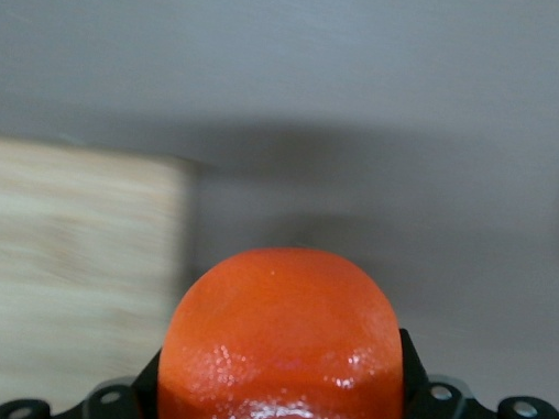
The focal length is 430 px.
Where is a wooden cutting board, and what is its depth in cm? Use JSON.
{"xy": [73, 229], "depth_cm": 21.8}
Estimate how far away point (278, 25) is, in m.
0.214
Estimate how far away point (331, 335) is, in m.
0.112
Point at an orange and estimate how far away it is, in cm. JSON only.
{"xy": [283, 348], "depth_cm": 11.0}
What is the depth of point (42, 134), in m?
0.219
